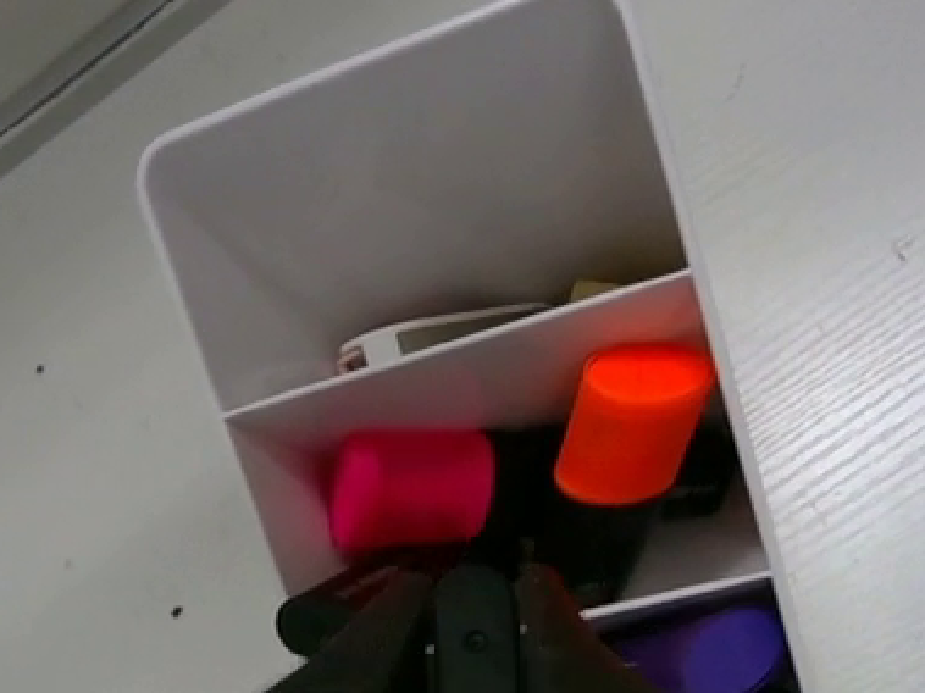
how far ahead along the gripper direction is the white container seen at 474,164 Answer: 3.6 inches forward.
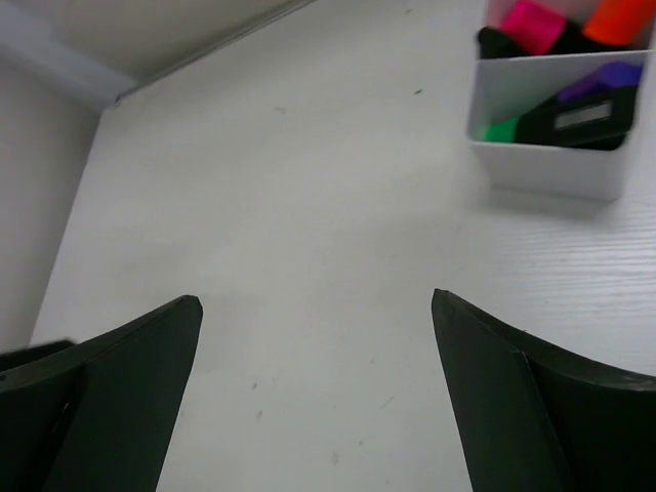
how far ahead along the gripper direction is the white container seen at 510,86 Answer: 6.7 inches forward.
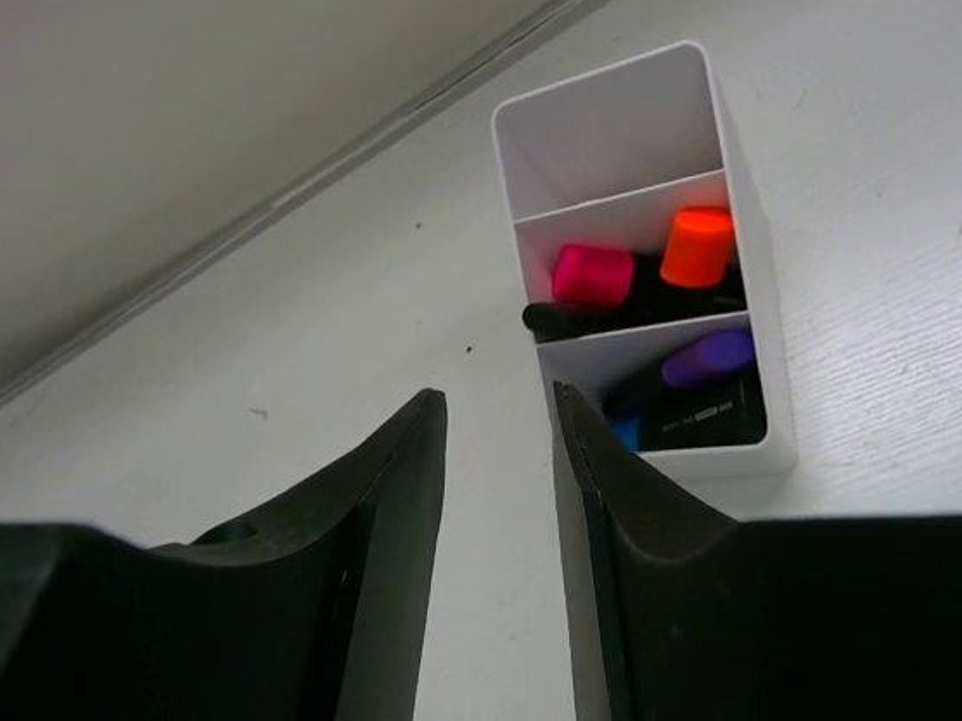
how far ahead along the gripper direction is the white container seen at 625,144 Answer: 7.1 inches forward.
